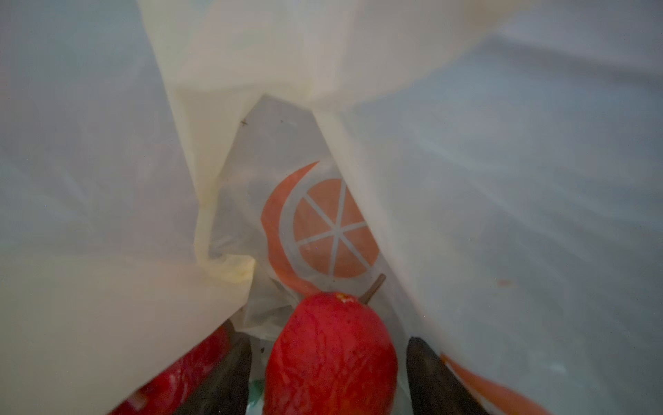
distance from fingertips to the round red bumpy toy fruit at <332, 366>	0.016 meters
